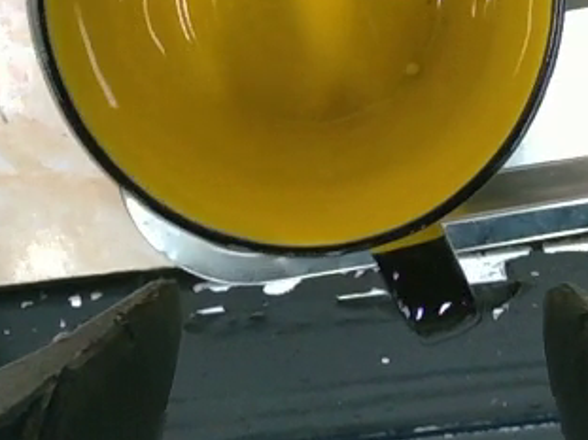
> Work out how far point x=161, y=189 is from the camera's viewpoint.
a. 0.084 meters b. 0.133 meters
b.
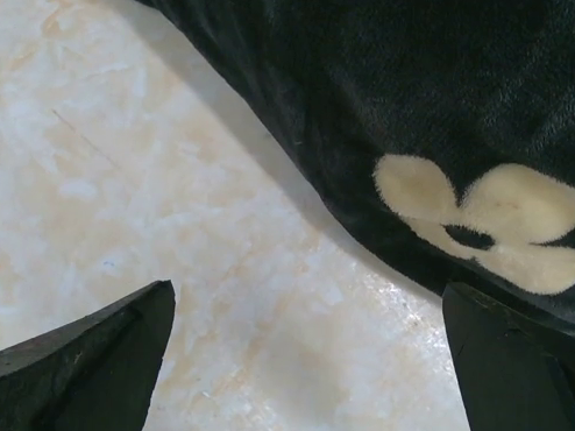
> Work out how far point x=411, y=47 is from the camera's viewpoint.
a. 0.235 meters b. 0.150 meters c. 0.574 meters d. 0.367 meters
b.
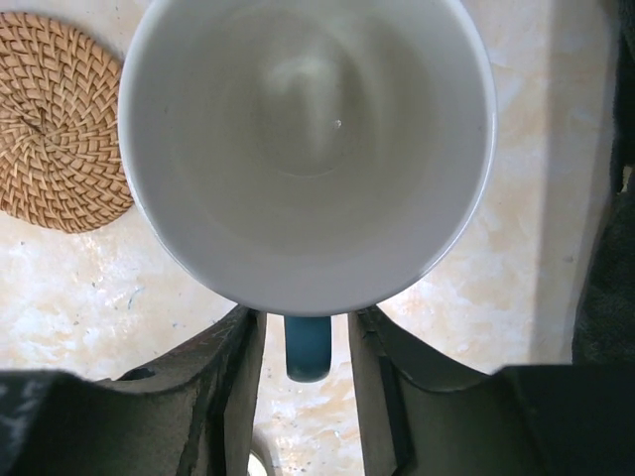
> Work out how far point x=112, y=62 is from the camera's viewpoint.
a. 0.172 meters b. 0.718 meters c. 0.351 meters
a.
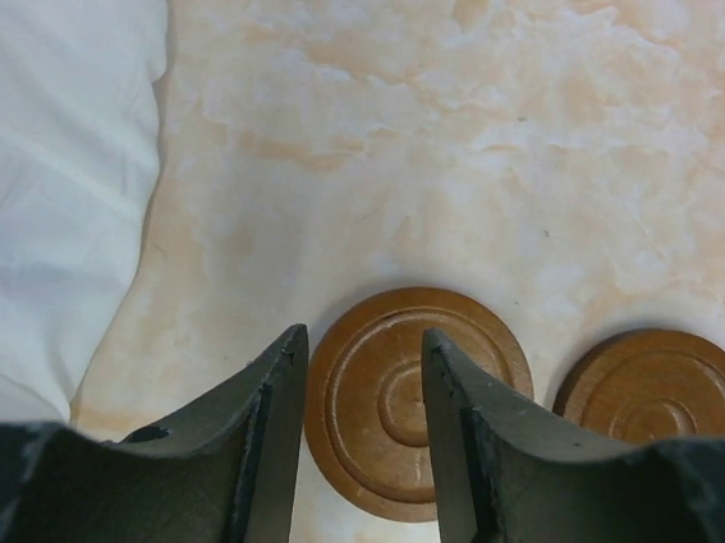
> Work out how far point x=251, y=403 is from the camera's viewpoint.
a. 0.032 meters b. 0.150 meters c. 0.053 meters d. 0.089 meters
d.
